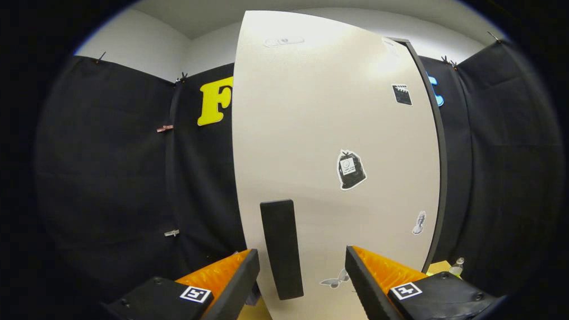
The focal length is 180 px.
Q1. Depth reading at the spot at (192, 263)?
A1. 83.5 centimetres

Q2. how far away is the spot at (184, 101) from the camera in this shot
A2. 93.7 centimetres

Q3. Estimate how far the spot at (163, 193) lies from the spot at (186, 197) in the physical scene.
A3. 14.8 centimetres

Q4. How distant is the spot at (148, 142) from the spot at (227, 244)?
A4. 77.4 centimetres

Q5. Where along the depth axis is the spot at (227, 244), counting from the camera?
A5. 84.0 centimetres

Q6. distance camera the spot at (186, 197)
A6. 89.9 centimetres

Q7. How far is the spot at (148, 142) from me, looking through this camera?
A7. 81.9 centimetres

